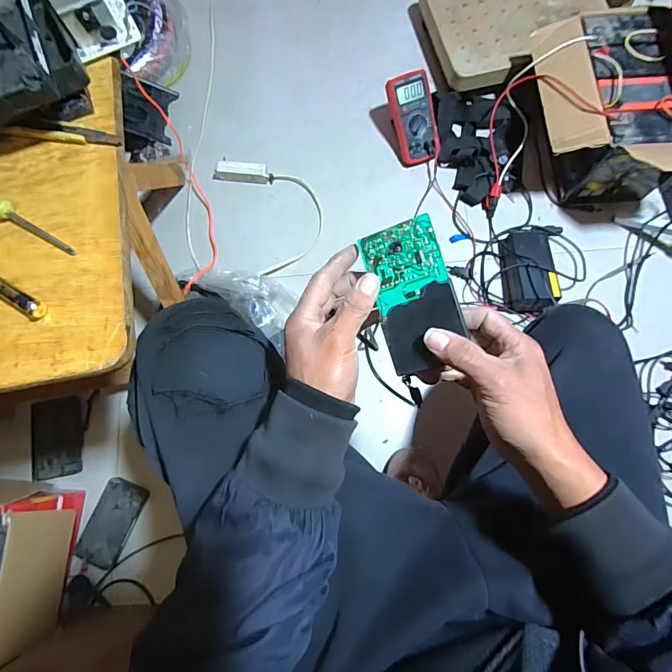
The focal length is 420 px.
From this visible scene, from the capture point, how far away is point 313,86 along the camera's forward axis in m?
1.055

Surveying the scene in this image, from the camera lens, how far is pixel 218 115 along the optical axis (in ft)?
3.389

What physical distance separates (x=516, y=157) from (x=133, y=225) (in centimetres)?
81.7

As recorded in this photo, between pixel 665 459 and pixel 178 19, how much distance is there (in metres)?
1.523

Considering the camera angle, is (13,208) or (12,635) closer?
(13,208)

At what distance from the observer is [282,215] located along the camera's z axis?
37.91 inches

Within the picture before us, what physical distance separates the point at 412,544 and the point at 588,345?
0.997ft

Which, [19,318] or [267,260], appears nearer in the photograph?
[19,318]

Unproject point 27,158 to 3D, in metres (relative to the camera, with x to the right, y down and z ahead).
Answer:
(-0.293, -0.169, 0.391)

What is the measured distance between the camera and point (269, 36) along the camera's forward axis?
3.552ft

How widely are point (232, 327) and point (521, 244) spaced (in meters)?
0.689

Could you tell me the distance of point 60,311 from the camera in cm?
35.6

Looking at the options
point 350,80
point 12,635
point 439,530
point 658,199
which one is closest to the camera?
point 439,530

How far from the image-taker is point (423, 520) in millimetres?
410

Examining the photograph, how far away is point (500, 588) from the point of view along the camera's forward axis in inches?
14.09

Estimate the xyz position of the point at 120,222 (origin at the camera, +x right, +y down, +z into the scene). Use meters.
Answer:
(-0.195, -0.103, 0.374)

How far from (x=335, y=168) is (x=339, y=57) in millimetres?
323

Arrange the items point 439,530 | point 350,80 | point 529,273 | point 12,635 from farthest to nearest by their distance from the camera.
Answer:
point 350,80 → point 529,273 → point 12,635 → point 439,530

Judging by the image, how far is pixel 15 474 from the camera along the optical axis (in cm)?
85.2

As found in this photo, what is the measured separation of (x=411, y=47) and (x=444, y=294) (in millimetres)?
986

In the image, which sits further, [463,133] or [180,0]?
[180,0]

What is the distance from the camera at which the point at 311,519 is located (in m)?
0.311

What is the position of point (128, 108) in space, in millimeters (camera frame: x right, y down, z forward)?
(-460, -505, 910)
